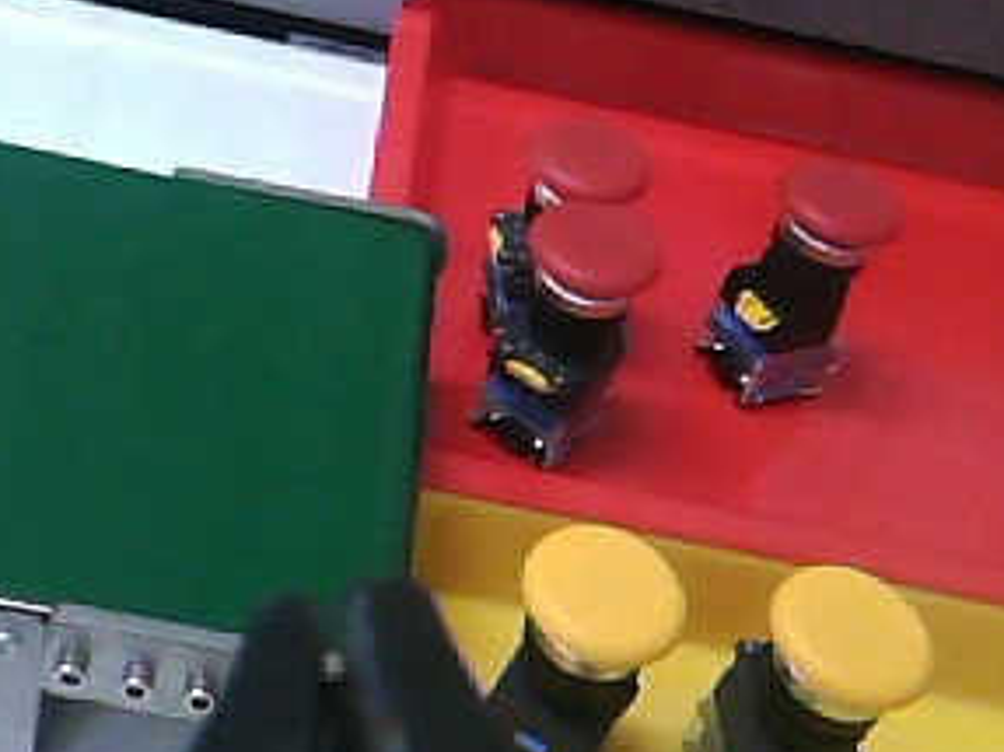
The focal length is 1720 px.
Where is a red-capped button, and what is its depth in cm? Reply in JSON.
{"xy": [592, 159], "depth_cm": 51.0}
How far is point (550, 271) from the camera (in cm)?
47.6
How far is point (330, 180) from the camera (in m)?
0.611
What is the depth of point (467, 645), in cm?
46.8
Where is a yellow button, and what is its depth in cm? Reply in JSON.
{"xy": [606, 603], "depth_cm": 38.8}
